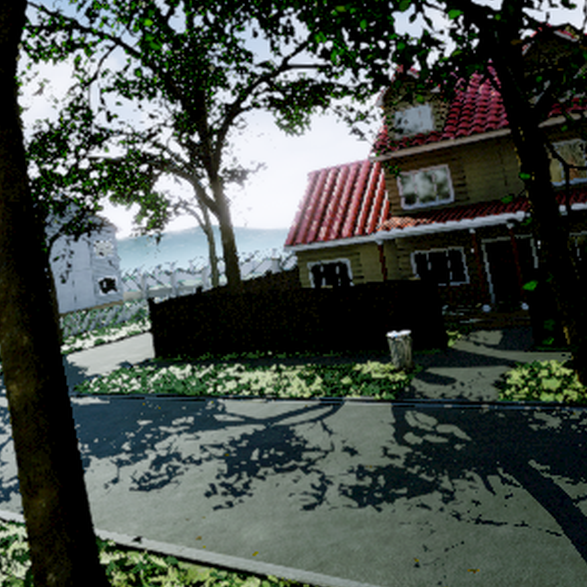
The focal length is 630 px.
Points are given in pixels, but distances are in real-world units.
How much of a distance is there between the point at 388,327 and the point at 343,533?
36.2 feet

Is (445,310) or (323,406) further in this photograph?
(445,310)

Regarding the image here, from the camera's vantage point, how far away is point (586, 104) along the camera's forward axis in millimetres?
20081

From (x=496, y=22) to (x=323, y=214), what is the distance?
1809 cm

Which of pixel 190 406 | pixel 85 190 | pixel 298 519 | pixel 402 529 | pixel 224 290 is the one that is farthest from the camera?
pixel 224 290

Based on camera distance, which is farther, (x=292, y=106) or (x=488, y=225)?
(x=292, y=106)

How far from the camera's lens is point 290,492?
426 inches

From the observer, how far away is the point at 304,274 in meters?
27.7

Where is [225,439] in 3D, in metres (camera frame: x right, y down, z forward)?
(-1.48, 2.93, 13.94)

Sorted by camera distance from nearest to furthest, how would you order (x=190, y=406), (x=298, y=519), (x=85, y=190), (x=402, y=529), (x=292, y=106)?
(x=402, y=529), (x=298, y=519), (x=190, y=406), (x=85, y=190), (x=292, y=106)

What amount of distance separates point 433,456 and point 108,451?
6.98 metres

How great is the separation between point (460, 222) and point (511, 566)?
14.5 m

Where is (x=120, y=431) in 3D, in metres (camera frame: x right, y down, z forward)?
(-4.21, 3.17, 15.64)

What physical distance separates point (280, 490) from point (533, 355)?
883 cm

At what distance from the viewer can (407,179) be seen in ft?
78.0

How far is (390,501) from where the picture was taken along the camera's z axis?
32.8 feet

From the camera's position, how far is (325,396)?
53.5 feet

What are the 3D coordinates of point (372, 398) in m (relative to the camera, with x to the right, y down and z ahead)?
(1.77, 2.27, 15.41)

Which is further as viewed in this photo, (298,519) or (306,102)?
(306,102)

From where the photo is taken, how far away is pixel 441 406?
14.3 metres

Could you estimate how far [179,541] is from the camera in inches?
382

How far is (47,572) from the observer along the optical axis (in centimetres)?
761

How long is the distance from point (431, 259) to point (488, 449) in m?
13.1
